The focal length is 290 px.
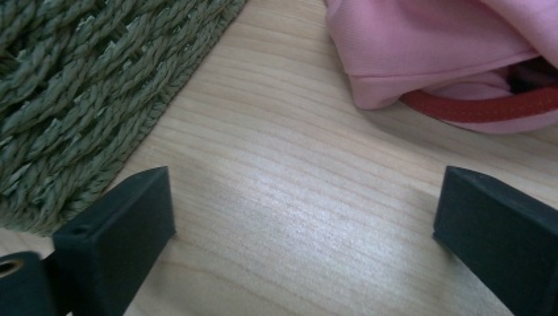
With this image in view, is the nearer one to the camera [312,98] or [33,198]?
[33,198]

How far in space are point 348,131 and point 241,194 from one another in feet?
0.16

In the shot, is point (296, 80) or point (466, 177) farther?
point (296, 80)

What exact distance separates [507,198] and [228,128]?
0.09 metres

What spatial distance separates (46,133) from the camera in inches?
3.08

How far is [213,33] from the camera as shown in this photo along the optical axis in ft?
0.43

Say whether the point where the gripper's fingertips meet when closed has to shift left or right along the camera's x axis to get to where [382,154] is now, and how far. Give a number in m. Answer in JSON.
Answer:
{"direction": "right", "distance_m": 0.031}

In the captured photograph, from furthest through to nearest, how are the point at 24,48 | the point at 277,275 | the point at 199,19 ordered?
the point at 199,19, the point at 277,275, the point at 24,48

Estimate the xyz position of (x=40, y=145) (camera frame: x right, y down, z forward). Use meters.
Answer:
(-0.065, -0.004, 0.078)

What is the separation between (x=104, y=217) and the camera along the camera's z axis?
0.06m

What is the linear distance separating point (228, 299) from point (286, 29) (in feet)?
0.40

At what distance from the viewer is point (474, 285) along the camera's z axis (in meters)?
0.09

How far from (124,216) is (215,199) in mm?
41

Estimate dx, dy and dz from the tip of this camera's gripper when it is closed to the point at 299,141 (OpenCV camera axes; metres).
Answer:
(0.000, -0.015, 0.001)

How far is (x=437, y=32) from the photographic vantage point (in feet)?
0.27

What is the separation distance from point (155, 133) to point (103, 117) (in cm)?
2.6

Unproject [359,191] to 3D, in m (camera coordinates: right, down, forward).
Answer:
(0.030, 0.012, 0.104)

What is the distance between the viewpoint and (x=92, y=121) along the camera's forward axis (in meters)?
0.09

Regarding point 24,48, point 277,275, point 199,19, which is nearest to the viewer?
point 24,48

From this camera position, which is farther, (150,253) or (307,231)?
(307,231)

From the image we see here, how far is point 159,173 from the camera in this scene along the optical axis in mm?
81

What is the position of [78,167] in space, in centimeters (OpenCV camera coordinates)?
(-6.4, 0.3, 9.2)

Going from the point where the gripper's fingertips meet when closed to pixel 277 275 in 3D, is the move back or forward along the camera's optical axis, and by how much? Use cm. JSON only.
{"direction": "back", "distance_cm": 1.9}

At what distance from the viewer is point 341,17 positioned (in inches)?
4.18

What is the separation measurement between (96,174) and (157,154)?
0.02 meters

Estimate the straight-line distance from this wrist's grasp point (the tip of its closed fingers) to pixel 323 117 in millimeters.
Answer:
27

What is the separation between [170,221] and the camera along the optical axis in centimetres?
9.6
